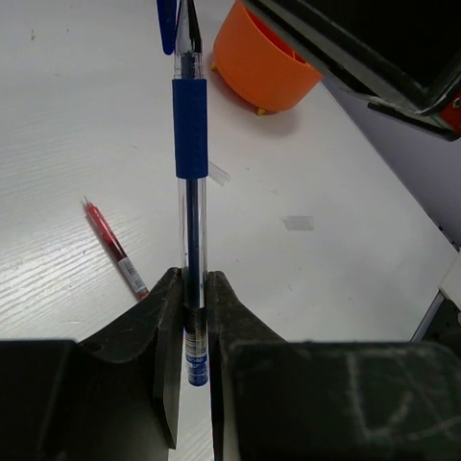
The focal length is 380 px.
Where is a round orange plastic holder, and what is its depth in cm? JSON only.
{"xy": [260, 66], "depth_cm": 44.0}
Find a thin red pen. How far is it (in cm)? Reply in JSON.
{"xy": [114, 251], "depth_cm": 31.2}
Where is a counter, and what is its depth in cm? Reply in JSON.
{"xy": [16, 143], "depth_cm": 31.7}
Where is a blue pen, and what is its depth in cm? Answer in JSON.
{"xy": [189, 143], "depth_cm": 11.5}
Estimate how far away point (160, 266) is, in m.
0.329
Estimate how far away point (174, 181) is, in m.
0.383
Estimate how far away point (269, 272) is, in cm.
38.7
